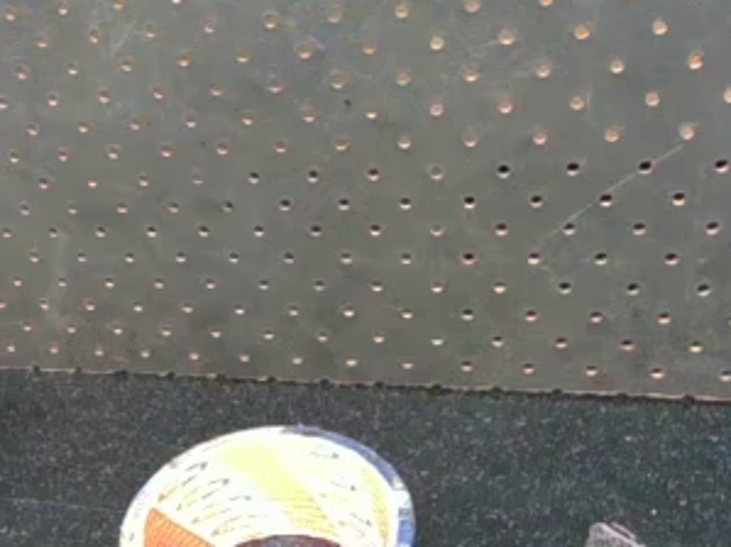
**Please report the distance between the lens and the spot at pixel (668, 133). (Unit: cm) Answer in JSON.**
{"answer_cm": 32.0}

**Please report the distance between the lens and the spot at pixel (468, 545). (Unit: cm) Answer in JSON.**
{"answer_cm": 29.3}

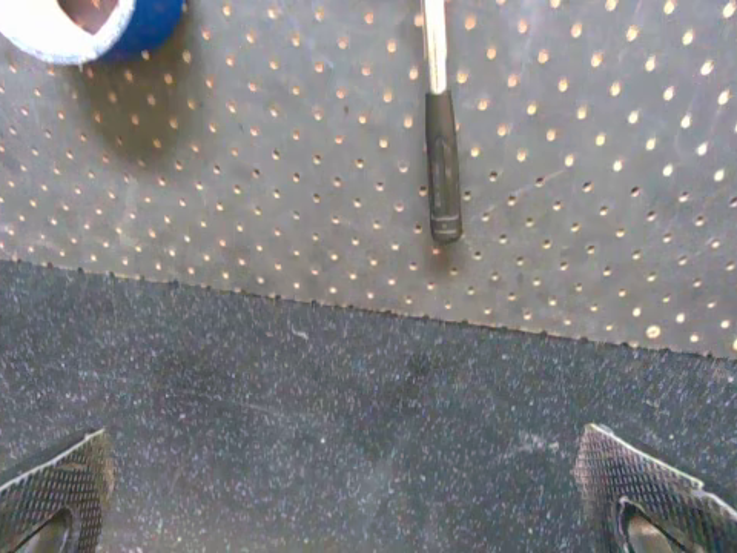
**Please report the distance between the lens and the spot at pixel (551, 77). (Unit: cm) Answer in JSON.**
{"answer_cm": 25.6}

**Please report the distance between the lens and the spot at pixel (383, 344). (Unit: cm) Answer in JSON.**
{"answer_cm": 31.5}

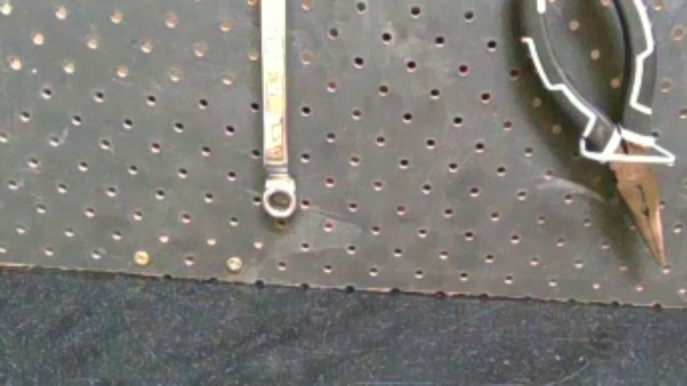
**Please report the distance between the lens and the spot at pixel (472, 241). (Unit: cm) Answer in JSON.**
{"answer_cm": 36.3}

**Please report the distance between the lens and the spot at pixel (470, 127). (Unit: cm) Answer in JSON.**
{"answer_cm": 33.5}

